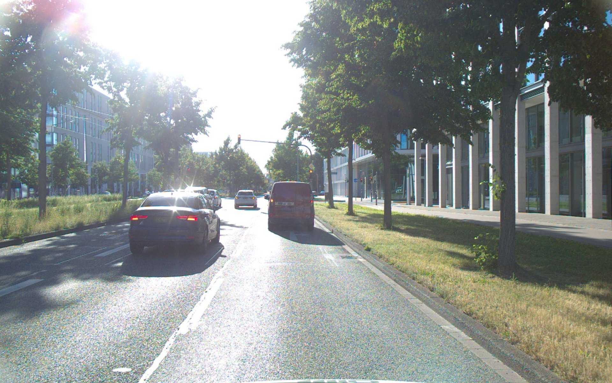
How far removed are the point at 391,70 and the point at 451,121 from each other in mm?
6039

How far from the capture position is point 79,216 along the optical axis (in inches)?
760

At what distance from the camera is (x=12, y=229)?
580 inches

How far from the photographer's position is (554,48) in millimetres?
9038

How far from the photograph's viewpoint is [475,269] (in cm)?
940

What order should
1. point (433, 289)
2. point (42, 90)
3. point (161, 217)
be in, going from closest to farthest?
point (433, 289)
point (161, 217)
point (42, 90)

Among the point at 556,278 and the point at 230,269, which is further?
the point at 230,269

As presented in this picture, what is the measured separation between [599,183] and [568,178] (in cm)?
579

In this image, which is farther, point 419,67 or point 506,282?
point 419,67

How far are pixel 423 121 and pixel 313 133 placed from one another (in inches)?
782

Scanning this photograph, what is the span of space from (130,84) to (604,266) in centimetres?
2631

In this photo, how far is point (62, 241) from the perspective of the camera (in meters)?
14.0

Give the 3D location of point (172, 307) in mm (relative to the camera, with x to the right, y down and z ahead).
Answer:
(-1700, 1395, 6332)

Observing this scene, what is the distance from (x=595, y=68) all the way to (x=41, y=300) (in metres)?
10.6

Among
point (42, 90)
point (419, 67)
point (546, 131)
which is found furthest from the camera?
point (546, 131)

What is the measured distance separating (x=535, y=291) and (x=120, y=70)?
26.0m

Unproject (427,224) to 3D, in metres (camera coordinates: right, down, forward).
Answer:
(4.56, 1.35, 20.17)

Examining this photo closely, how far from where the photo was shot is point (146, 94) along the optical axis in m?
26.0

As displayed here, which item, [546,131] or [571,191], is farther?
[571,191]

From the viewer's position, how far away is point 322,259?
11.0 m

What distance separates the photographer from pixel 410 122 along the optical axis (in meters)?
18.6

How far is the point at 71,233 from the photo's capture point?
16371 mm

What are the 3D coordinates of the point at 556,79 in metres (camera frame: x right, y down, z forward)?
(4.69, -1.98, 9.84)
